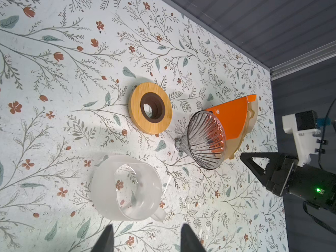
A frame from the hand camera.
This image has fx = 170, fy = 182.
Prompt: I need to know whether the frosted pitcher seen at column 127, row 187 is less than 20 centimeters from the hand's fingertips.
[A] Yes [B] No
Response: [B] No

